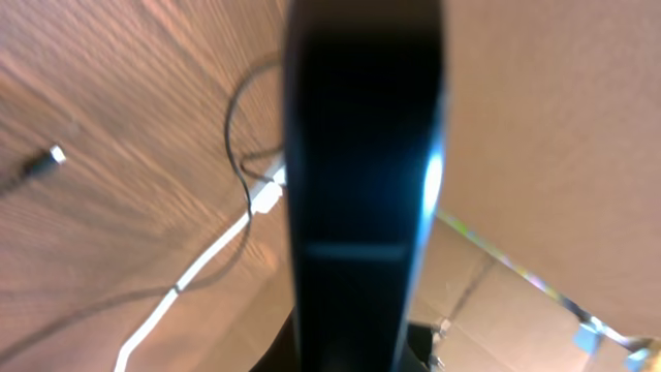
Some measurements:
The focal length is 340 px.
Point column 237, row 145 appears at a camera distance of 46.2 cm.
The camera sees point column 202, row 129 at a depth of 39.2 cm.
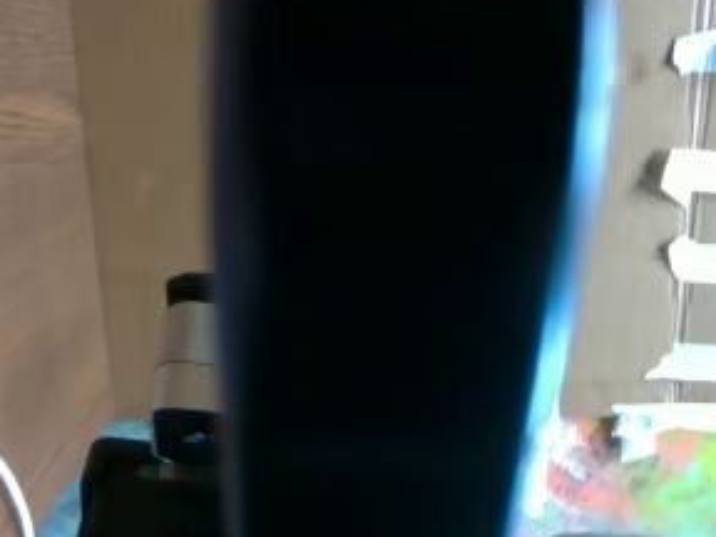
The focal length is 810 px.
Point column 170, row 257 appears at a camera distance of 104.2 cm.
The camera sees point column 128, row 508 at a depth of 21.1 cm.
